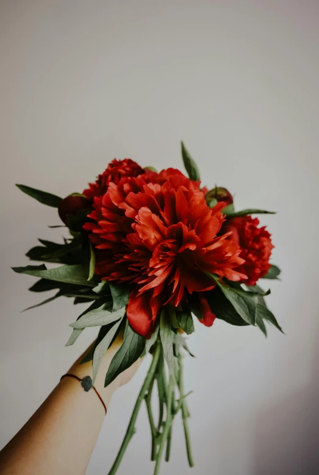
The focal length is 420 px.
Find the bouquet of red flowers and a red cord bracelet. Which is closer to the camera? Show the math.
Bouquet of red flowers: pixel (155, 274), depth ≈ 39.6 cm
Red cord bracelet: pixel (86, 385), depth ≈ 44.6 cm
Compare the depths: 39.6 < 44.6
Closer to the camera: bouquet of red flowers
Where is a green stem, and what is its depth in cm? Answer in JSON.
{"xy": [136, 410], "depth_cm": 49.0}
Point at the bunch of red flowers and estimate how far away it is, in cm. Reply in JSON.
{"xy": [169, 241], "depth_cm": 40.2}
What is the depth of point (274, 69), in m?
0.68
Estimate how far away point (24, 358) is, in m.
0.66
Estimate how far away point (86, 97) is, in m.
0.65
